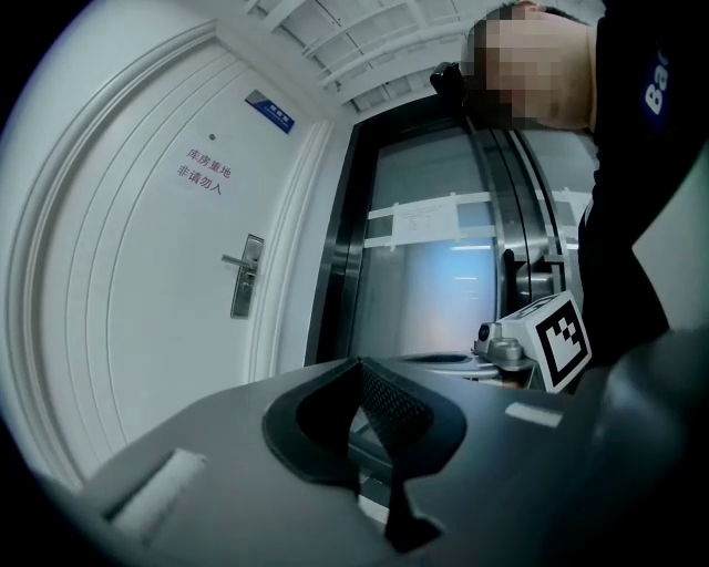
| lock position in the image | <246, 277> |
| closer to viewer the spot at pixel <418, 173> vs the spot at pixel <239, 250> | The spot at pixel <239, 250>. |
